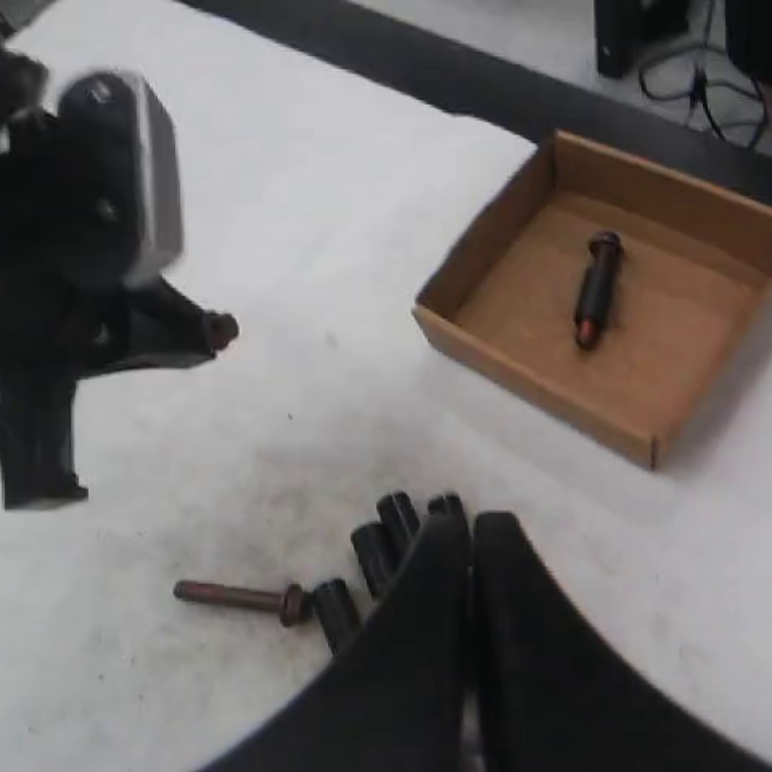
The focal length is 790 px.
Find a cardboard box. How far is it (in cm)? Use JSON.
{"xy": [710, 250], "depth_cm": 45.7}
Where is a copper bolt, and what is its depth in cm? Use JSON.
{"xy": [287, 603], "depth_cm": 37.8}
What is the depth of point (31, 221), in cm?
21.6
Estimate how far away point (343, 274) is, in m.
0.492
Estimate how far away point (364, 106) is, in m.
0.570
